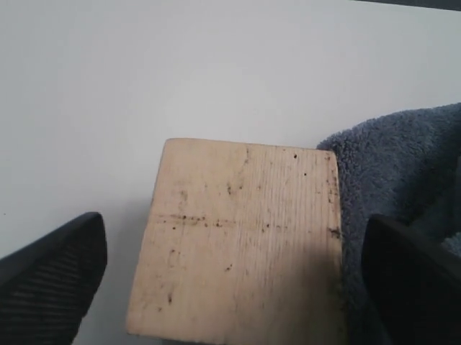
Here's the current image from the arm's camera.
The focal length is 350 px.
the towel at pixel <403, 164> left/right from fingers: 84 mm right
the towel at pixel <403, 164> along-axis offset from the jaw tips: 61 mm
